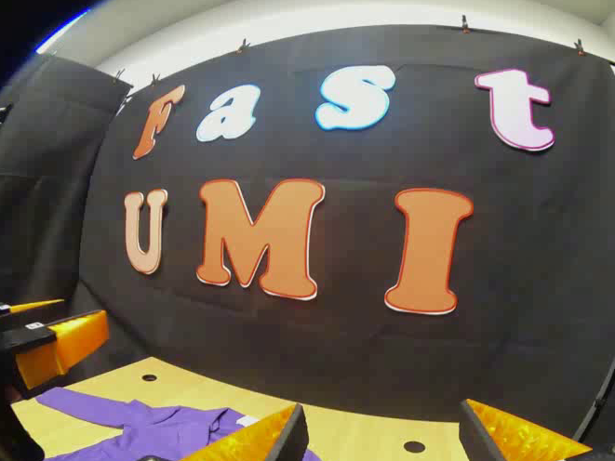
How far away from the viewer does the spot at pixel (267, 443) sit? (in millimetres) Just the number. 93
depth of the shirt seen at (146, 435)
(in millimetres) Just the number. 452
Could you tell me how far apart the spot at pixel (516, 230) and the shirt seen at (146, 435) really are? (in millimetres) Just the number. 969
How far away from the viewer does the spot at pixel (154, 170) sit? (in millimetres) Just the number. 862
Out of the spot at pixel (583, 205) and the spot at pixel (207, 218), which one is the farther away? spot at pixel (207, 218)
